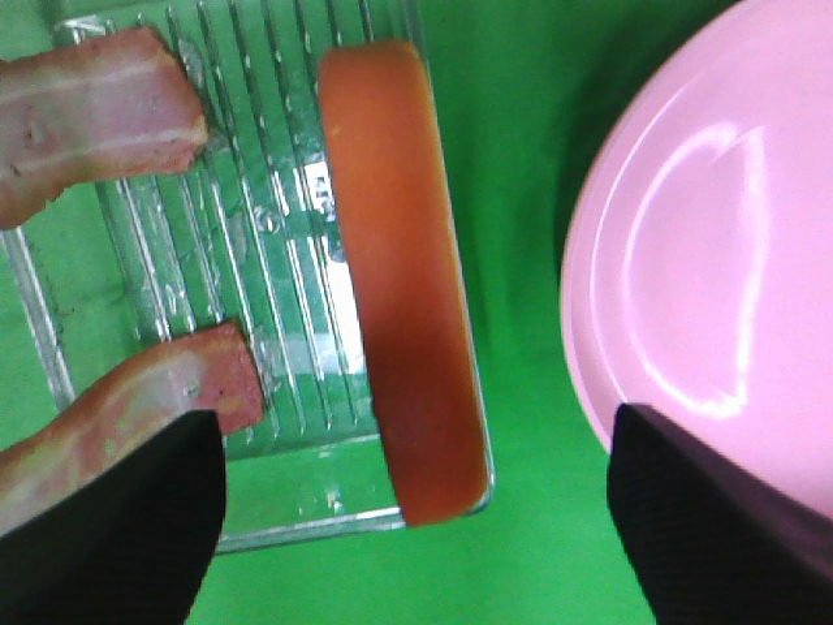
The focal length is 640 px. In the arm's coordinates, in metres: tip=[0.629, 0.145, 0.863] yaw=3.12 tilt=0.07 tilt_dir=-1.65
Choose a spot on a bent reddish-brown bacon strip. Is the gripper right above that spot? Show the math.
Bent reddish-brown bacon strip: at (106, 107)
Going straight down, the gripper lands at: (413, 452)
Offset right in the picture ~ -0.107 m
Offset up in the picture ~ 0.056 m
Picture right, in the arm's axes = (cos(yaw), sin(yaw)) = (cos(3.12), sin(3.12)) = (-1.000, 0.022)
Picture up, in the arm's axes = (-sin(yaw), cos(yaw)) = (-0.022, -1.000)
Move = offset right * picture right + offset up * picture up = -0.107 * (-1.000, 0.022) + 0.056 * (-0.022, -1.000) = (0.106, -0.058) m
Target = tip + move = (0.629, 0.145) + (0.106, -0.058) = (0.735, 0.087) m
Length of the move = sqrt(0.106**2 + (-0.058)**2) = 0.121 m
Lined up (within 0.02 m)? 0.121 >= 0.02, so no
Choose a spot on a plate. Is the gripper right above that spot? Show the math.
Plate: at (698, 266)
Going straight down, the gripper lands at: (413, 452)
Offset right in the picture ~ 0.107 m
Offset up in the picture ~ 0.004 m
Picture right, in the arm's axes = (cos(yaw), sin(yaw)) = (cos(3.12), sin(3.12)) = (-1.000, 0.022)
Picture up, in the arm's axes = (-sin(yaw), cos(yaw)) = (-0.022, -1.000)
Move = offset right * picture right + offset up * picture up = 0.107 * (-1.000, 0.022) + 0.004 * (-0.022, -1.000) = (-0.107, -0.002) m
Target = tip + move = (0.629, 0.145) + (-0.107, -0.002) = (0.522, 0.143) m
Length of the move = sqrt((-0.107)**2 + (-0.002)**2) = 0.107 m
Lined up (within 0.02 m)? 0.107 >= 0.02, so no
